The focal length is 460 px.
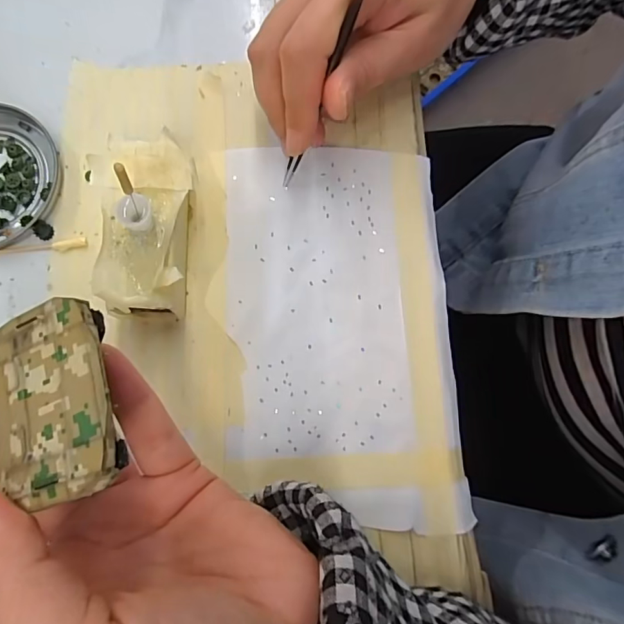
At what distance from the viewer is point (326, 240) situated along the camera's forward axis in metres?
0.238

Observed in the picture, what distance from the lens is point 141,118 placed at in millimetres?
236

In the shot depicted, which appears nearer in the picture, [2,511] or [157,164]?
[2,511]

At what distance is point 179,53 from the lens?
243 mm

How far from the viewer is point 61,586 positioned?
0.336 ft

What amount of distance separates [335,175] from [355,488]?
0.154 metres

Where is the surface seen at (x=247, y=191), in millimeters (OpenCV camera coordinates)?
(-35, -63, 236)

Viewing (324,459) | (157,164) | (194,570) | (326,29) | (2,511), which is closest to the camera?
(2,511)

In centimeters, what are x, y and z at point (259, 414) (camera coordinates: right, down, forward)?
(-2.7, 4.9, 22.5)

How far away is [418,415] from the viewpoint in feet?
0.764

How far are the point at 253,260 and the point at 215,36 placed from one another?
13.0cm

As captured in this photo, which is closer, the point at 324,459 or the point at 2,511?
the point at 2,511

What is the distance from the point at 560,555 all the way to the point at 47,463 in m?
0.280

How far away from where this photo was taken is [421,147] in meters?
0.251

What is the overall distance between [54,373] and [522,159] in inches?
16.90

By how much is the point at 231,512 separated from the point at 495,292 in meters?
0.230

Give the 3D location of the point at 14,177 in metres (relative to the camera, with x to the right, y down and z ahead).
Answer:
(-0.158, -0.072, 0.222)

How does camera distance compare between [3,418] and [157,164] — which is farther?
[157,164]

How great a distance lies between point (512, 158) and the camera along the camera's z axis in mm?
430

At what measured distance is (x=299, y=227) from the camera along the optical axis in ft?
0.780

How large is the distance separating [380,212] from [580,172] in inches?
3.97

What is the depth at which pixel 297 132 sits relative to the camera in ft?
0.660

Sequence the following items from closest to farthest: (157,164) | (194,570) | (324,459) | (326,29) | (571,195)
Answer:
(194,570)
(326,29)
(157,164)
(324,459)
(571,195)
